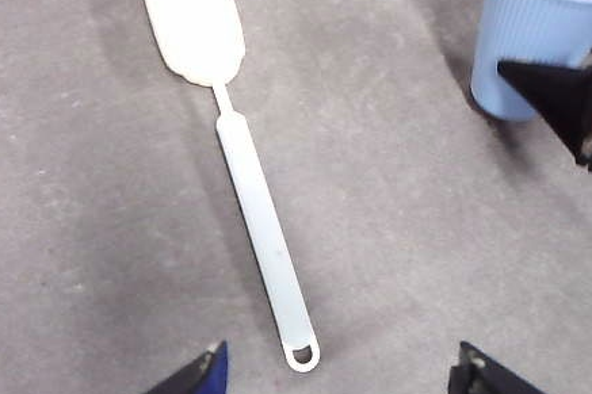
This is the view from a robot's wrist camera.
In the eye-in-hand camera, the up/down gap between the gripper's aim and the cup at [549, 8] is 72mm up.
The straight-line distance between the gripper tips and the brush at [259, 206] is 245mm.
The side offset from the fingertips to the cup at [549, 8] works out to 115mm right.
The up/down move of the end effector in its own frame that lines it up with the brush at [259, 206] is 38mm down.
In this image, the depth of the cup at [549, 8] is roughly 345mm.
